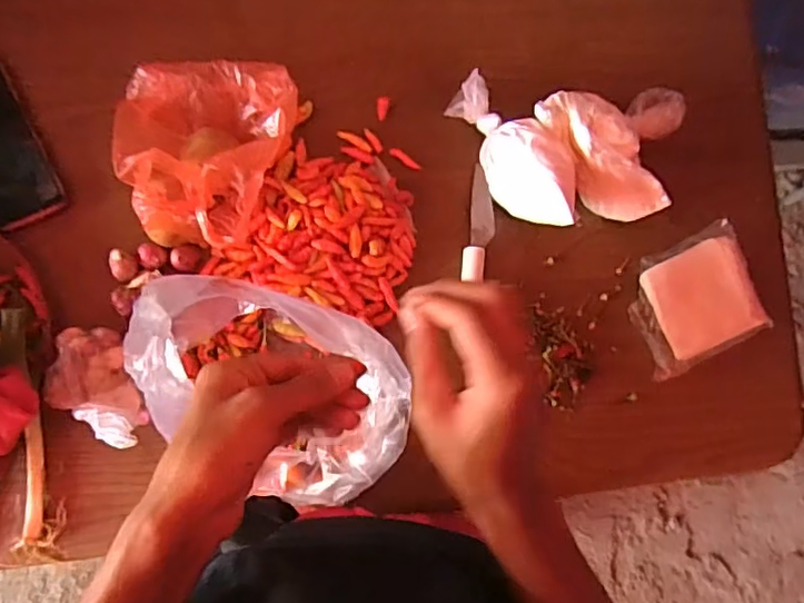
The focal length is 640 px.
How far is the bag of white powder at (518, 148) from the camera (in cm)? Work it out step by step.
Endpoints: (447, 107), (575, 217)
Actual size ≈ 17.7 cm
Apparent size = √((575 − 447)² + (217 − 107)²) = 169 px
Distance = focal length × actual size ÷ apparent size = 640 × 17.7 ÷ 169 = 67.0 cm
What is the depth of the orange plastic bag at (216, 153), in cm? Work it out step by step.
Endpoints: (111, 142), (292, 142)
Actual size ≈ 17.3 cm
Apparent size = 292 − 111 = 181 px
Distance = focal length × actual size ÷ apparent size = 640 × 17.3 ÷ 181 = 61.2 cm
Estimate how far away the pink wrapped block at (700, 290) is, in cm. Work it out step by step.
Endpoints: (631, 321), (746, 259)
Actual size ≈ 14.3 cm
Apparent size = √((746 − 631)² + (321 − 259)²) = 131 px
Distance = focal length × actual size ÷ apparent size = 640 × 14.3 ÷ 131 = 69.9 cm
